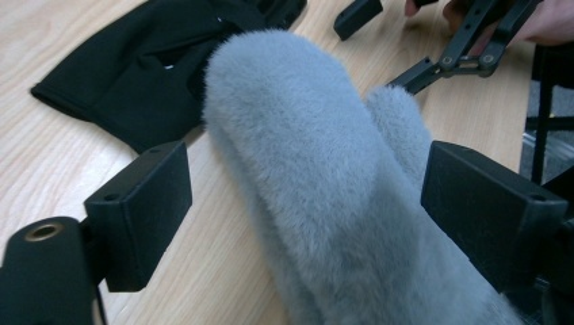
Is the spot at pixel <431, 61> nearer to the point the photo was taken from than the spot at pixel <360, 65>? True or false?
True.
Is the spot at pixel <130, 301> nearer to the point the photo was taken from than the spot at pixel <520, 71>? True or false?
True.
Is the spot at pixel <111, 203> nearer to the point the photo was taken from than the spot at pixel <471, 88>? True or false?
True.
The spot at pixel <370, 195> — depth?
128mm.
